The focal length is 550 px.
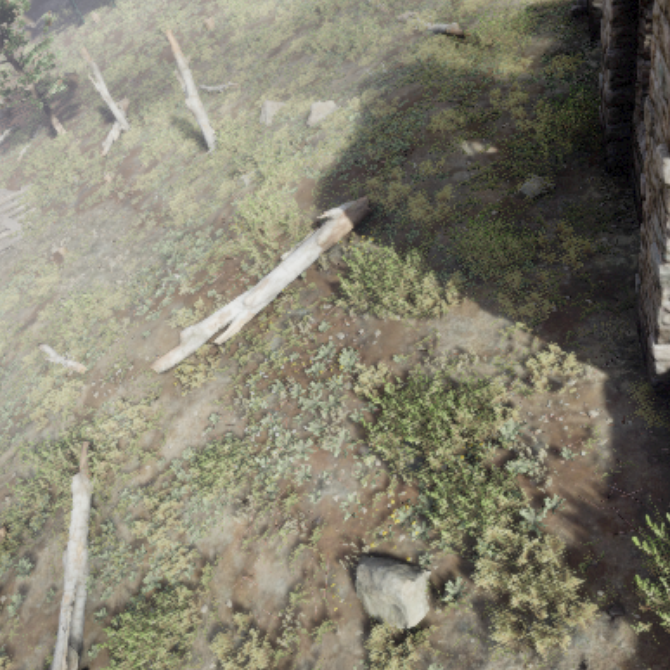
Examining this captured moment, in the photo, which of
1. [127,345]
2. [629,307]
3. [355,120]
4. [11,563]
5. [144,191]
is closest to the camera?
[629,307]

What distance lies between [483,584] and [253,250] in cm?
786

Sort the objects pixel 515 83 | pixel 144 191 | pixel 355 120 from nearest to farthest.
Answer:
pixel 515 83 < pixel 355 120 < pixel 144 191

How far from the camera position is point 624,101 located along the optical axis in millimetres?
9308

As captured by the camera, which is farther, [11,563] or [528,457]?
[11,563]

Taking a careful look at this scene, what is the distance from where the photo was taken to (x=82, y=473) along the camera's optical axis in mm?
9987

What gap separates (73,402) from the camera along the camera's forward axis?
11.4m

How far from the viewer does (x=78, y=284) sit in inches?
631

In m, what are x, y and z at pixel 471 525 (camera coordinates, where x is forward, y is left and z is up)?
(7.23, -1.71, -2.39)

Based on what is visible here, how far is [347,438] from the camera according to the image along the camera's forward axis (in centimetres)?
897

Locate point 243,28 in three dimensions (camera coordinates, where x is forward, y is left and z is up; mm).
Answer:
(22951, 3967, 13172)

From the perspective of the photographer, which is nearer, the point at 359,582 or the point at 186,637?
the point at 359,582

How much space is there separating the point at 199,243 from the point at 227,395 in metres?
4.68

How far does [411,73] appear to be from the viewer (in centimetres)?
1476

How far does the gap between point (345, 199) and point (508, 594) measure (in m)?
8.33

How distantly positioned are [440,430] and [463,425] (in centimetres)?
34

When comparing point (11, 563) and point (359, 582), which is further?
point (11, 563)

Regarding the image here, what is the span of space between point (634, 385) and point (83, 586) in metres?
8.81

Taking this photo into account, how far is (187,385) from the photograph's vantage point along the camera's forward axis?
34.7 feet

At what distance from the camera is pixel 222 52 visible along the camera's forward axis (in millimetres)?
22859

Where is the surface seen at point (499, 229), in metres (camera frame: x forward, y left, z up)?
(9.83, -2.88, 1.88)

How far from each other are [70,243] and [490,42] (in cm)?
1445

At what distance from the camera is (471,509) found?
24.7 ft
